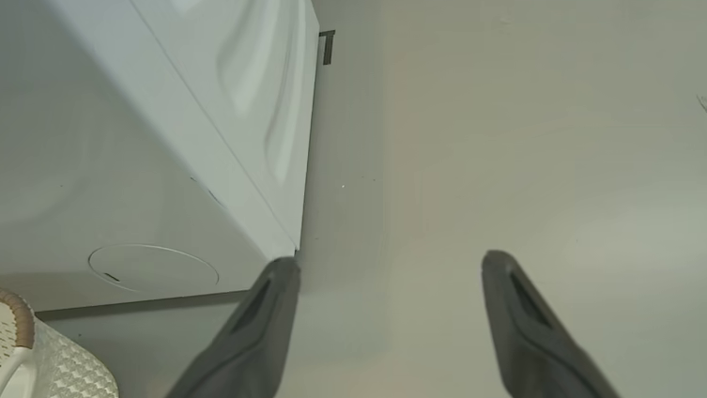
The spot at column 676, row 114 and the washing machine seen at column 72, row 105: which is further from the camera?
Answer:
the spot at column 676, row 114
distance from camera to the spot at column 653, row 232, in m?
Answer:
about 0.421 m
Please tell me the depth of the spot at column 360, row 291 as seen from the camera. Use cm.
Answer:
about 46.3 cm
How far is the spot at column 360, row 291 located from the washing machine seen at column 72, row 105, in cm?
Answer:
about 29.4 cm
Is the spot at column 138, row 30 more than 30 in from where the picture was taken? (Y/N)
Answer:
N
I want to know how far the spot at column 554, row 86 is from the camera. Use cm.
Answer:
about 55.6 cm
